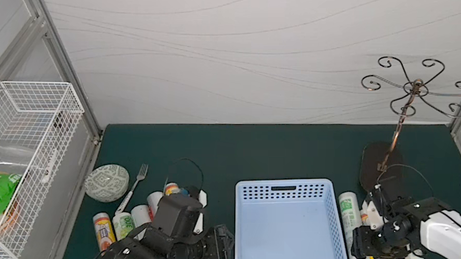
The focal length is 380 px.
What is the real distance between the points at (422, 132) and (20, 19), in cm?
119.5
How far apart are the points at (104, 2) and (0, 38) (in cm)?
24.8
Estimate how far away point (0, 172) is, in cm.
61.2
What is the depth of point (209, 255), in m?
0.673
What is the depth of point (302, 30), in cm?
99.7
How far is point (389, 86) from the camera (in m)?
0.900
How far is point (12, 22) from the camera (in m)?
0.862
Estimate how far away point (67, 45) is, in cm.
102.4
